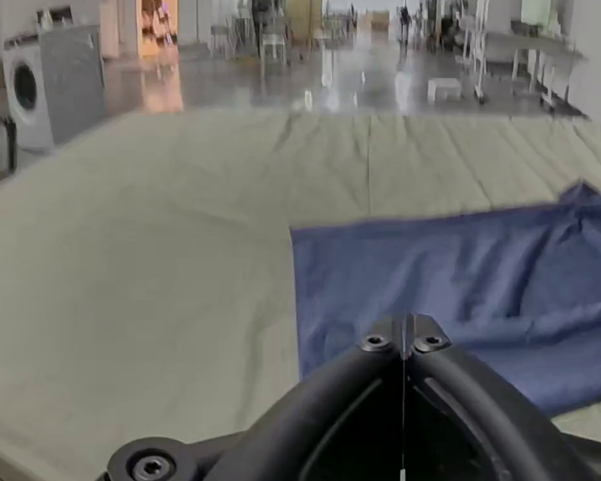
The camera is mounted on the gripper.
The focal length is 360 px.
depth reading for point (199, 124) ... 1042 millimetres.
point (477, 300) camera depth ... 384 millimetres.
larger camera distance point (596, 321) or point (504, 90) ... Point (504, 90).
